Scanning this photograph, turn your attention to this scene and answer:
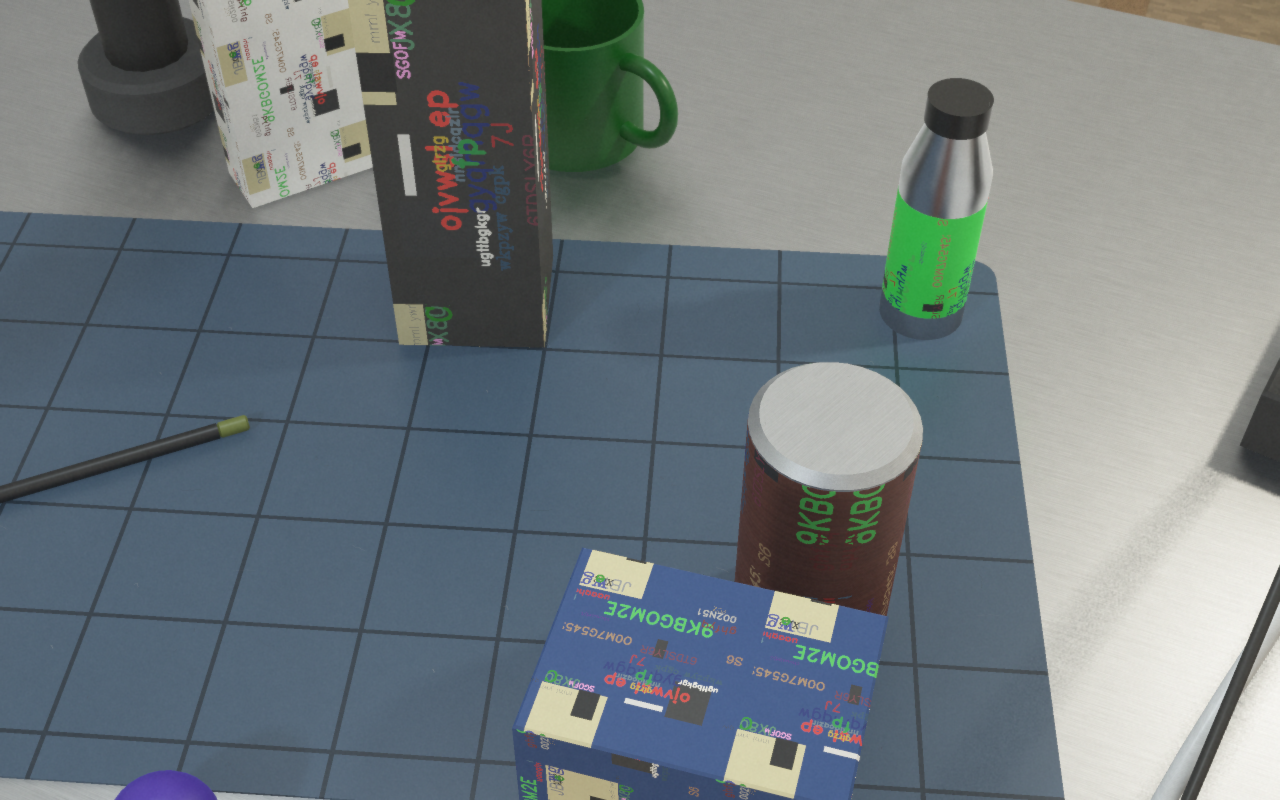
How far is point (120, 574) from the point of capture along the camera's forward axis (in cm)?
68.3

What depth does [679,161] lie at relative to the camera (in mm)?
891

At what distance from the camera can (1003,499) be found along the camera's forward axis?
0.715 m

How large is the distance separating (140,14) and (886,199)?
1.407 feet

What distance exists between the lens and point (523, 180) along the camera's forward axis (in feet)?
2.313

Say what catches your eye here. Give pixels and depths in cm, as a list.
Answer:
- mug [599, 84]: 84.4 cm

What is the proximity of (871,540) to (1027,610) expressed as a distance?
0.120 metres

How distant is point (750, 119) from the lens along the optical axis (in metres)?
0.919

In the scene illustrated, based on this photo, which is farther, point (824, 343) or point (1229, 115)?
point (1229, 115)

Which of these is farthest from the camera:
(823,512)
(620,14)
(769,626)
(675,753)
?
(620,14)

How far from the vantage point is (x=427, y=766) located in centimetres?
61.8

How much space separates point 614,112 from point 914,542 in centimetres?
31.1

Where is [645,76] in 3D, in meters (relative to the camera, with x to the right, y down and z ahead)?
(0.003, -0.174, 0.834)

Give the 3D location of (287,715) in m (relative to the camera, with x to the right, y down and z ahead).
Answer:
(-0.144, 0.129, 0.634)

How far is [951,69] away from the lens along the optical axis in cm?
95.6

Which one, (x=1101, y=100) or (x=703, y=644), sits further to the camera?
(x=1101, y=100)

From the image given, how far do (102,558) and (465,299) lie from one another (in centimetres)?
20.7

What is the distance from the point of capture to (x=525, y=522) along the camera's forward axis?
0.705 m
